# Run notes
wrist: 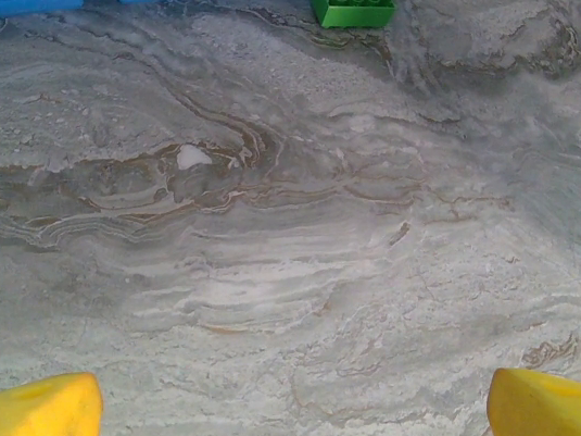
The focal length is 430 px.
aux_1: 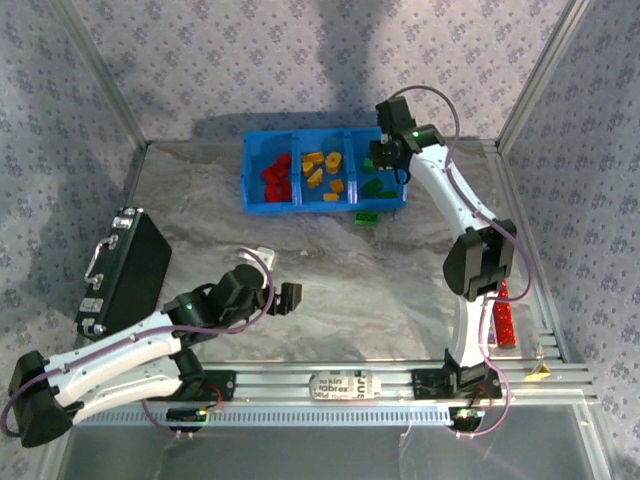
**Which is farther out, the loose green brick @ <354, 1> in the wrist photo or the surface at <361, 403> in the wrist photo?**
The loose green brick @ <354, 1> in the wrist photo.

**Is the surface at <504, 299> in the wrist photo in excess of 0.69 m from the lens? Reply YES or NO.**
NO.

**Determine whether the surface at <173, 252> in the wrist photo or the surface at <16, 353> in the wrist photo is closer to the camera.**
The surface at <16, 353> in the wrist photo.

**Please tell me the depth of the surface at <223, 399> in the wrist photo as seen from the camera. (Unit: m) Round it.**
0.22 m.

